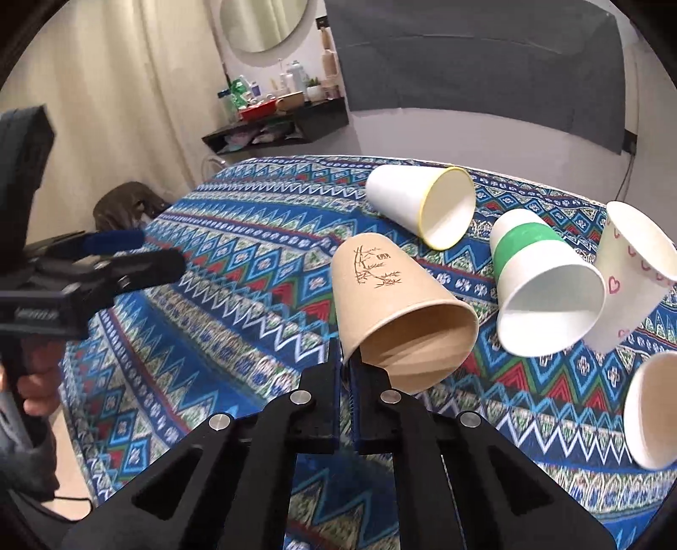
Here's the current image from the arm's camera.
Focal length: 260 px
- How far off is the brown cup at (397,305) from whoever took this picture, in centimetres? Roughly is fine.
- 10 centimetres
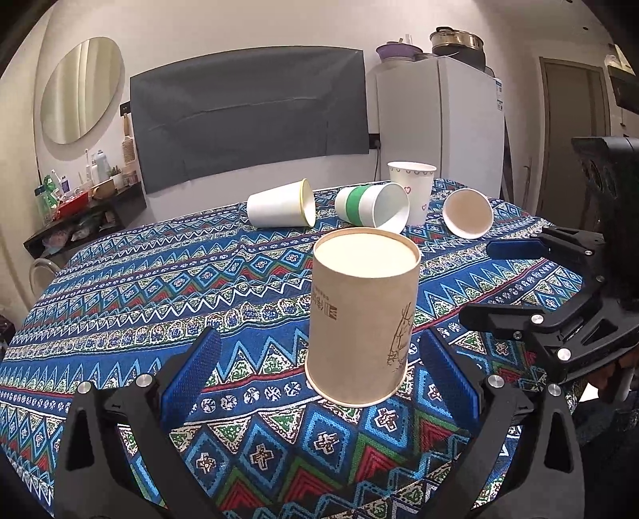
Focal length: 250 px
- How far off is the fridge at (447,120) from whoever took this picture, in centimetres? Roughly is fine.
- 74 centimetres
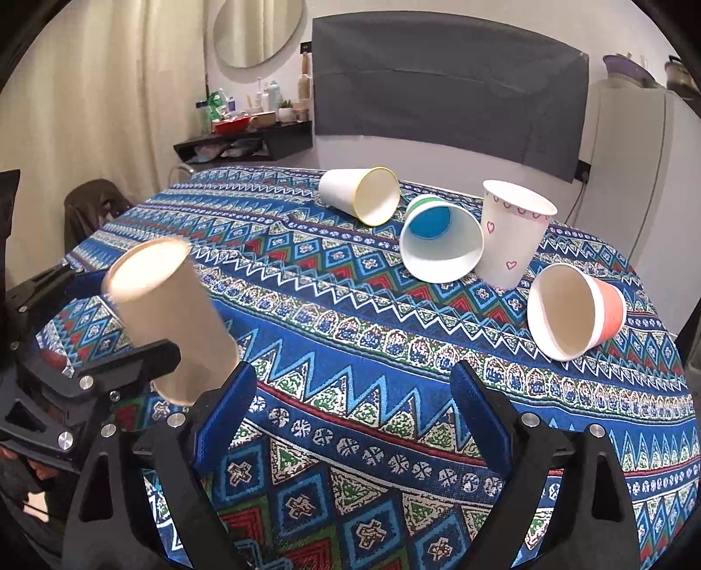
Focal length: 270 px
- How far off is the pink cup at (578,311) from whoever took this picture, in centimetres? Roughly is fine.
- 15 centimetres
